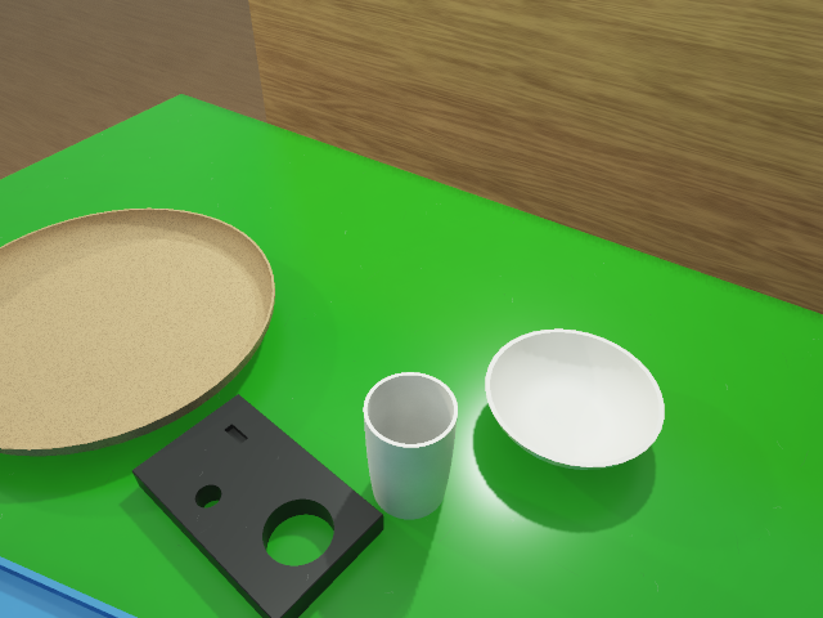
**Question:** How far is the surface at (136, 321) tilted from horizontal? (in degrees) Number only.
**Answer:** 0

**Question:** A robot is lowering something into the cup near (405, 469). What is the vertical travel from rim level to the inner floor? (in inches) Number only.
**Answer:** 3

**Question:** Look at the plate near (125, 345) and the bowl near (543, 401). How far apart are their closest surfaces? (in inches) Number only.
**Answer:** 6

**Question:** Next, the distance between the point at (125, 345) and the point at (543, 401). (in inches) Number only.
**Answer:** 12

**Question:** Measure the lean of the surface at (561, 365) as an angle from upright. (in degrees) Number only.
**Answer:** 46

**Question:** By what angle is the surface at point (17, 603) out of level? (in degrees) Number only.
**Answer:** 0

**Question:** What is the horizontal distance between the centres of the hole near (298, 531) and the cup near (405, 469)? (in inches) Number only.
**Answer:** 3

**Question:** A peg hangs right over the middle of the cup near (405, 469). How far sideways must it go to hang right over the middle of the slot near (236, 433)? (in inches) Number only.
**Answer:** 4

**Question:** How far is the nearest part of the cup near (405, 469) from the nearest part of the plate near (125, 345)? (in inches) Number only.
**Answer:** 4

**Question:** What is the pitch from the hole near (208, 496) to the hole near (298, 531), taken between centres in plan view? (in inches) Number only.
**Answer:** 2

